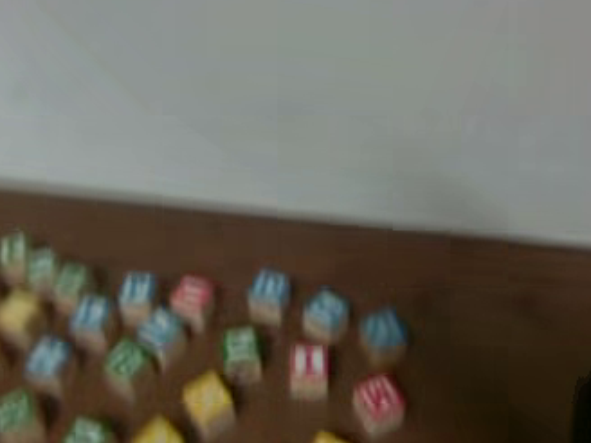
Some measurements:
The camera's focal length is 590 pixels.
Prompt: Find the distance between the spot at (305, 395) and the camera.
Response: 49 cm

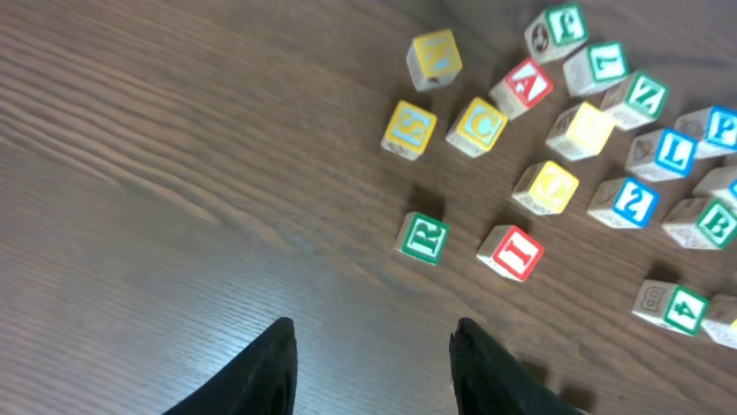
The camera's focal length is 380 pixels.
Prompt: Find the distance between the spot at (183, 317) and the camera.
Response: 27 cm

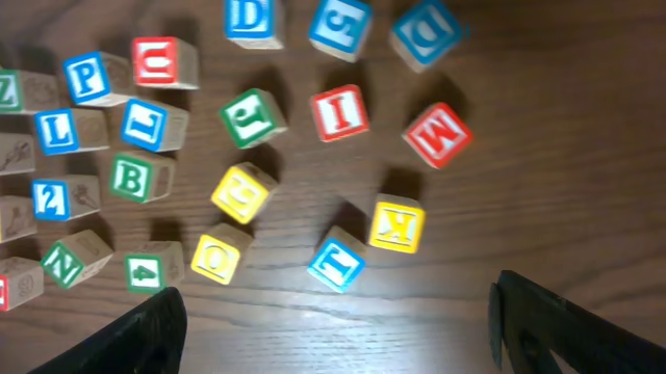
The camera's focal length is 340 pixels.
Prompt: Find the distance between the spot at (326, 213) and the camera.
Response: 25 cm

